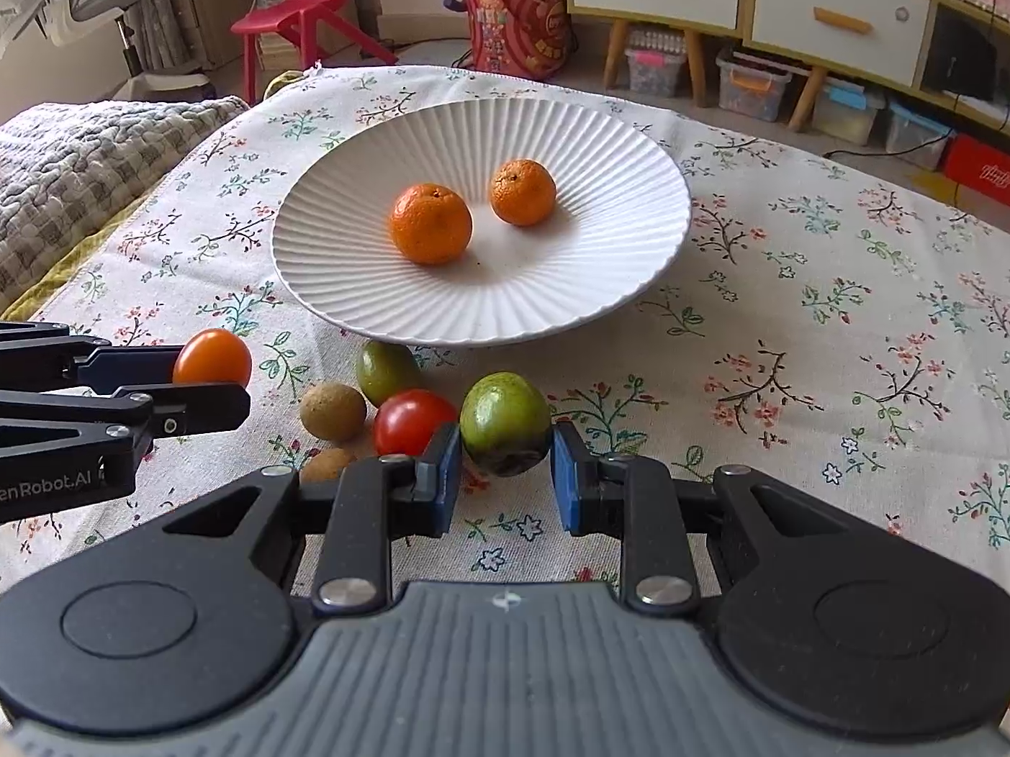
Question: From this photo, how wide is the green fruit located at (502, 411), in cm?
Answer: 2.4 cm

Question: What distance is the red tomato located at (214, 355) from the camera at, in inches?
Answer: 7.0 in

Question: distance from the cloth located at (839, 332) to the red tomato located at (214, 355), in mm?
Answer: 284 mm

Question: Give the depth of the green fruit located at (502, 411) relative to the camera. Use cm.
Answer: 13.7 cm

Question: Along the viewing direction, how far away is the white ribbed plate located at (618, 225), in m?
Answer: 0.261 m

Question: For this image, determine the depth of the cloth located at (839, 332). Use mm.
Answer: 236 mm

